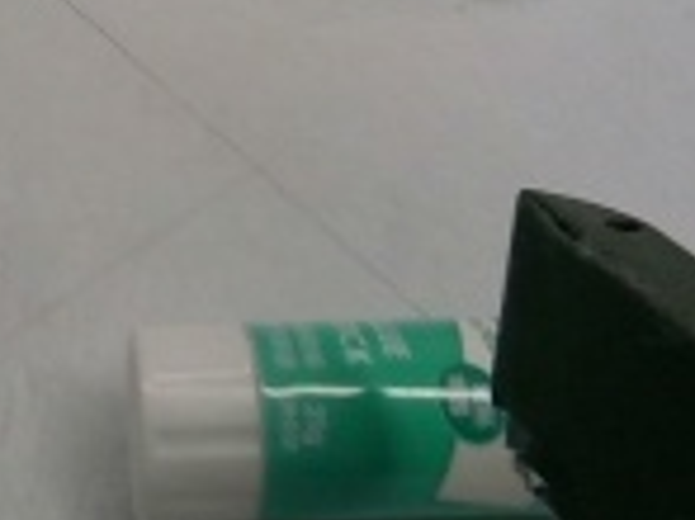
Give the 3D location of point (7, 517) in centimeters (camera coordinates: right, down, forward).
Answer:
(-4.6, 3.5, 13.4)

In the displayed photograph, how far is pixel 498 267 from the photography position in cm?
17.6

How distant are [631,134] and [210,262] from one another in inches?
3.25

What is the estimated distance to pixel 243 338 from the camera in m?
0.13

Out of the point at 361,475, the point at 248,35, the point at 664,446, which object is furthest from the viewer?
the point at 248,35

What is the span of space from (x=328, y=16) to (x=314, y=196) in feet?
0.15

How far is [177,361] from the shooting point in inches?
4.92

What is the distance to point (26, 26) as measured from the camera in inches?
7.27

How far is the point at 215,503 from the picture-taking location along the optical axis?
0.12m

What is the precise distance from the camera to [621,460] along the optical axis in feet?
0.29

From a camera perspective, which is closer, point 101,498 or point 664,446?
point 664,446

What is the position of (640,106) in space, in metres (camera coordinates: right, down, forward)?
(0.052, -0.029, 0.204)

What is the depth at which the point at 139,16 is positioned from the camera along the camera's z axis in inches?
7.56

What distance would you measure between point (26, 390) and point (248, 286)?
3.9 cm

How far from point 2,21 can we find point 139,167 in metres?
0.04

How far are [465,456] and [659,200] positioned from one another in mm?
80

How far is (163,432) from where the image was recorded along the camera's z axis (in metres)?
0.12

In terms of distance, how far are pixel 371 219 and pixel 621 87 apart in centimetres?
6.1

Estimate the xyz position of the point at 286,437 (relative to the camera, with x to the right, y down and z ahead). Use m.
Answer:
(-0.008, 0.021, 0.124)

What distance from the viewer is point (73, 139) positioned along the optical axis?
17.2 cm

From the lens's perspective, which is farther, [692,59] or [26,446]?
[692,59]

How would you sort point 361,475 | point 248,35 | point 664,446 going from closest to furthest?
point 664,446
point 361,475
point 248,35
